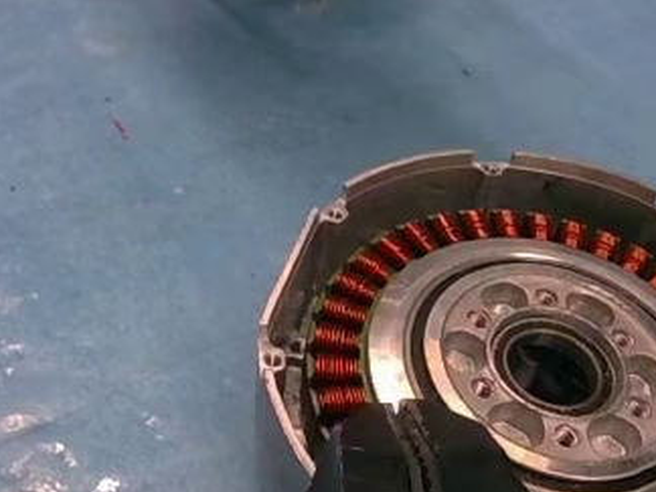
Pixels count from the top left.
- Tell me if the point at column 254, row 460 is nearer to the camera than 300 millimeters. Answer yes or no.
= yes
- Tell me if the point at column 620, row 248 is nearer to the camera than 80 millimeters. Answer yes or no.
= no
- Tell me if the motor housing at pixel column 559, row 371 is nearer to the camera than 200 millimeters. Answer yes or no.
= yes
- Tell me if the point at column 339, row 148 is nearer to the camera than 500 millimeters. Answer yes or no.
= yes
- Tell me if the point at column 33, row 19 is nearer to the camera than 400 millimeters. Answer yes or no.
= yes
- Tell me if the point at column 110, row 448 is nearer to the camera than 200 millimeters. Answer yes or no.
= yes
